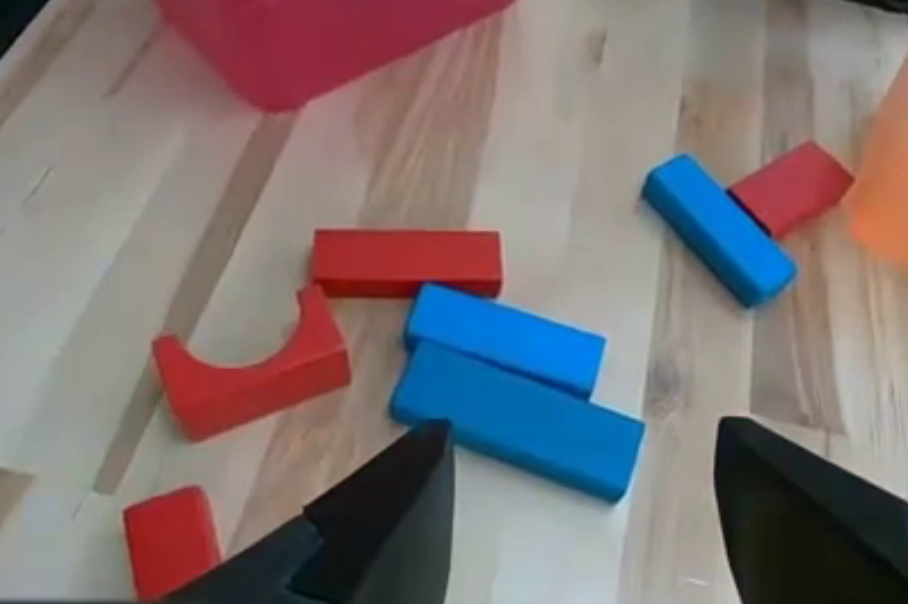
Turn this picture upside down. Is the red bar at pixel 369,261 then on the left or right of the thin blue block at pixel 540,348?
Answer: right
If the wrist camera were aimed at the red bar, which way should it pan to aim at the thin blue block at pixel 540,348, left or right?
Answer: right
